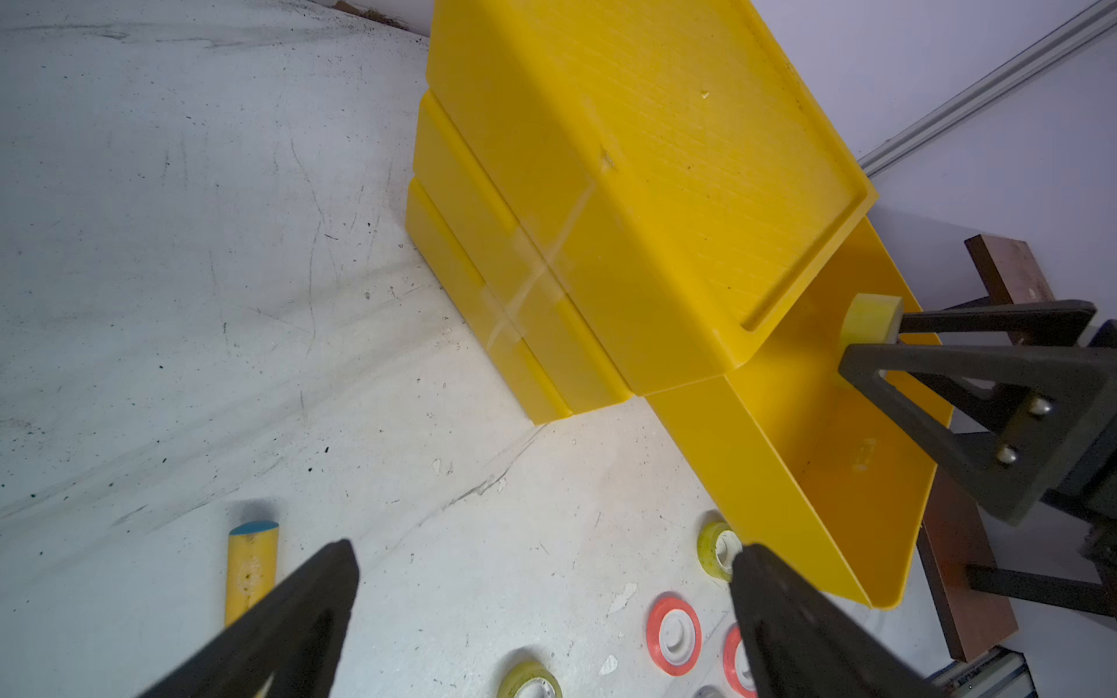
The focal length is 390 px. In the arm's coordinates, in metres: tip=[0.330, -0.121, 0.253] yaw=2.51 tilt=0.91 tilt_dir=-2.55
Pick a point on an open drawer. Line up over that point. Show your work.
Open drawer: at (757, 459)
Going straight down, the gripper lands at: (426, 526)
Error right in the image ≈ 0.118 m
Error up in the image ≈ 0.032 m
Image right, in the arm's axes = (cos(yaw), sin(yaw)) = (cos(2.51), sin(2.51)) = (-0.807, 0.590)
Image up, in the arm's axes = (-sin(yaw), cos(yaw)) = (-0.590, -0.807)
Move = error right * image right + error up * image up = 0.118 * (-0.807, 0.590) + 0.032 * (-0.590, -0.807) = (-0.114, 0.044) m
Target = tip + move = (0.330, -0.121) + (-0.114, 0.044) = (0.216, -0.077) m
Length of the move = sqrt((-0.114)^2 + 0.044^2) = 0.122 m
Lined up to begin with (within 0.02 m)? 0.122 >= 0.02, so no
